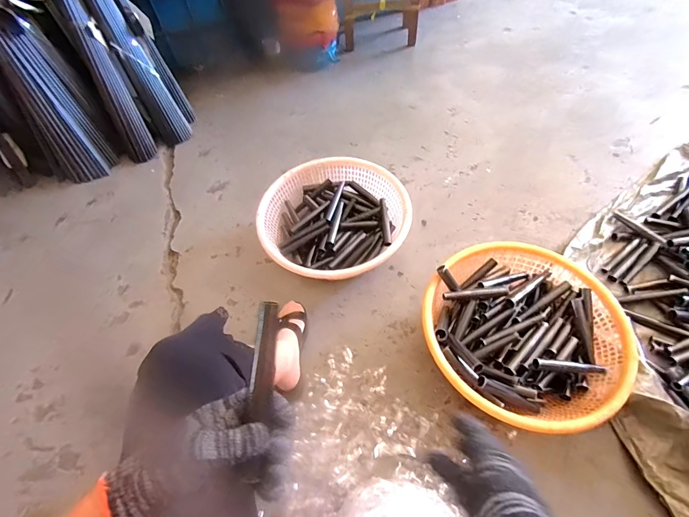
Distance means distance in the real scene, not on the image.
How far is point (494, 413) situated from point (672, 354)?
452 millimetres

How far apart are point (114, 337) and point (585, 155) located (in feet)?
5.00

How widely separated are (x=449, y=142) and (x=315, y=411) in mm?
971

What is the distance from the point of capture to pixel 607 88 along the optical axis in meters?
1.32

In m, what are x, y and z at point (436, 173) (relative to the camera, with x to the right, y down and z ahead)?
(0.305, -0.283, 1.149)

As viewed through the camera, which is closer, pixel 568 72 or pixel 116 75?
pixel 116 75

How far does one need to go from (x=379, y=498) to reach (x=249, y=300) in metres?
0.56

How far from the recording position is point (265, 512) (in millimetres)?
638

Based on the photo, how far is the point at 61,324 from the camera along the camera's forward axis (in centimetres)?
91.3

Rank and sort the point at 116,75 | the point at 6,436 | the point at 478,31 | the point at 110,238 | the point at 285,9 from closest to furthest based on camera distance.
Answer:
the point at 6,436
the point at 110,238
the point at 116,75
the point at 285,9
the point at 478,31

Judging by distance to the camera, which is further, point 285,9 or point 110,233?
point 285,9

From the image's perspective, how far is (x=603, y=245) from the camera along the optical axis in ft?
3.11

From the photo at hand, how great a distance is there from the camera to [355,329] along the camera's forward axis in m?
0.87

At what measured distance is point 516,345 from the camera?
2.467ft

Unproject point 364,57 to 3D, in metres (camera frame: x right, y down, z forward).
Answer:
(0.089, -0.884, 1.522)

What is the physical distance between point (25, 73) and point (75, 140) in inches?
8.78

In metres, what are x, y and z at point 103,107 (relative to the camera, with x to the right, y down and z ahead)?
(-0.852, -0.533, 1.221)

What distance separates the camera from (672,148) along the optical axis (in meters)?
1.10

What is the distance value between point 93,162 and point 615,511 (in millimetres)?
1711

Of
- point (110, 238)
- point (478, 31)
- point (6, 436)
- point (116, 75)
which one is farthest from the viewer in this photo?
point (478, 31)

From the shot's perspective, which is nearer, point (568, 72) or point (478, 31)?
point (568, 72)

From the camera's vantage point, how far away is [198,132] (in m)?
1.33

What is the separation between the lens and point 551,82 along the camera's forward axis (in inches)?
53.89
